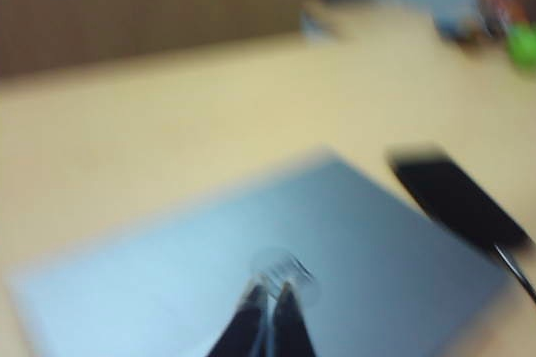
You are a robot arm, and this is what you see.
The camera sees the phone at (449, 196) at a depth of 49.6 centimetres.
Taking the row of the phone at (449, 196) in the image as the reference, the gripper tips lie below it.
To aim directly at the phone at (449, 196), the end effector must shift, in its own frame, down.
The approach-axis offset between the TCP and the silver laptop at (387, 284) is 18.9 centimetres.
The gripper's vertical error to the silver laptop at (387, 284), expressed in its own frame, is 21.2 centimetres down.
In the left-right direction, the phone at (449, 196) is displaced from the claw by 15.3 centimetres right.
